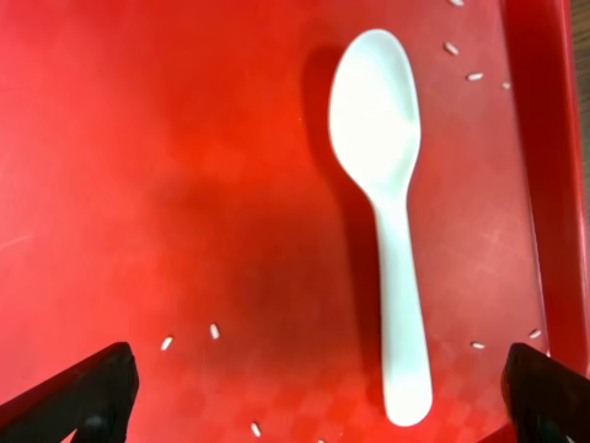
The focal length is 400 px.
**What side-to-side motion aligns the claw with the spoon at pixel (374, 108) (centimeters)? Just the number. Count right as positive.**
1.8

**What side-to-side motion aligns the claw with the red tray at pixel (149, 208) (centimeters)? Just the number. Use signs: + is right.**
-5.6

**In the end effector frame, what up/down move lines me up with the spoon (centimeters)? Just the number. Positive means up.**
4.8

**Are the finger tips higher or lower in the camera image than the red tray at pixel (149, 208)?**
lower

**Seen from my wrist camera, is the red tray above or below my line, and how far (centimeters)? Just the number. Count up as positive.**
2.0

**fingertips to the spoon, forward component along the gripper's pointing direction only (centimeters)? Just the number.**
6.5

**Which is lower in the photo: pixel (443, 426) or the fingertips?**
pixel (443, 426)

